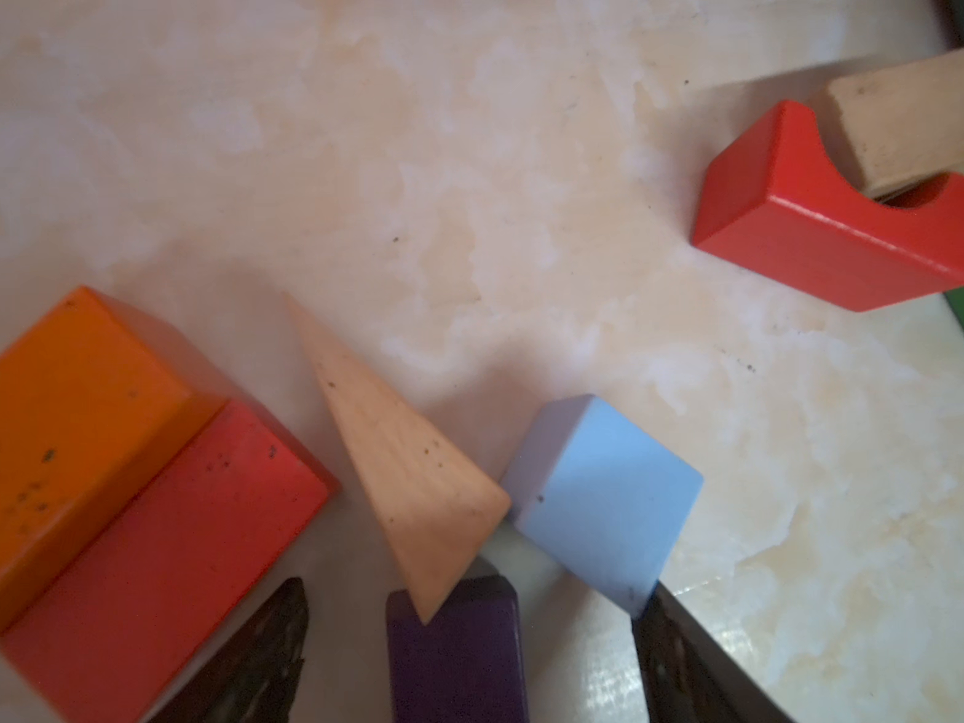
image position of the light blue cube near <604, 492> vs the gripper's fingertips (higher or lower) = higher
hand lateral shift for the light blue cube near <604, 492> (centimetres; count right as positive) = +3
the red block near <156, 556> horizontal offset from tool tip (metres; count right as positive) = -0.06
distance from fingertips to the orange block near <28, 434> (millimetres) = 88
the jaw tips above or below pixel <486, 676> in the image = above
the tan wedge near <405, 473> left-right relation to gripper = left
